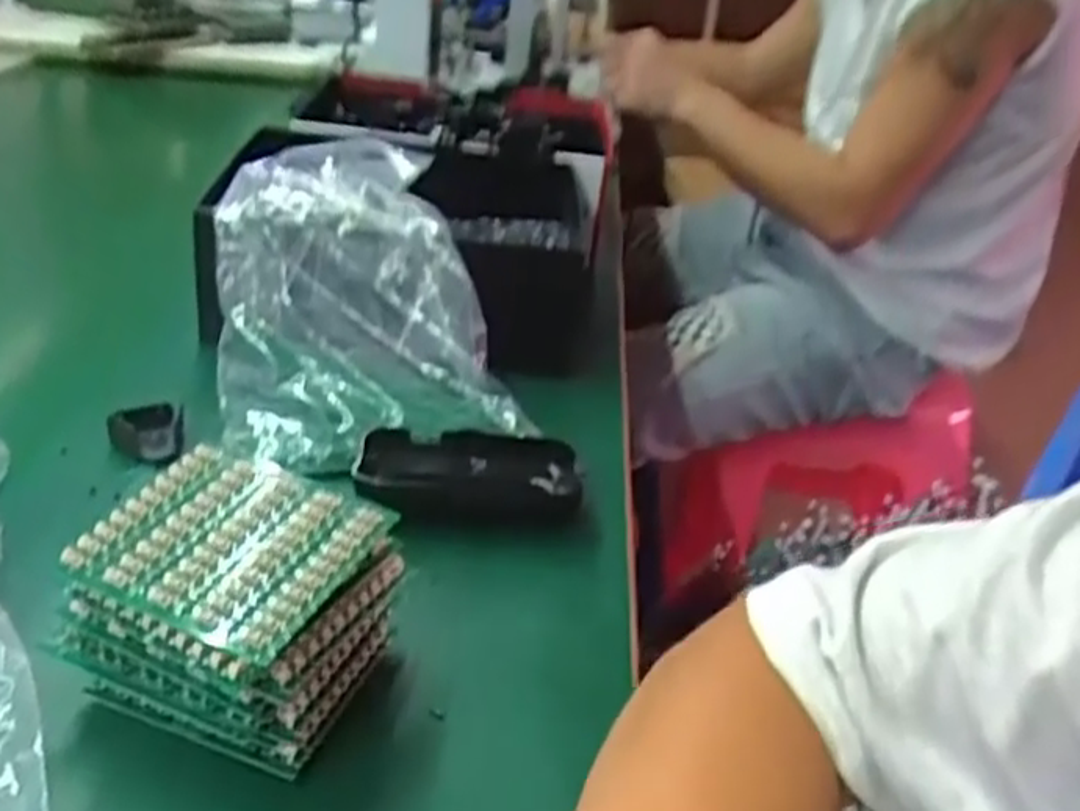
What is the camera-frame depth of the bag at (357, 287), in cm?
57.8
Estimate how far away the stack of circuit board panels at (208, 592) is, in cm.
37.6
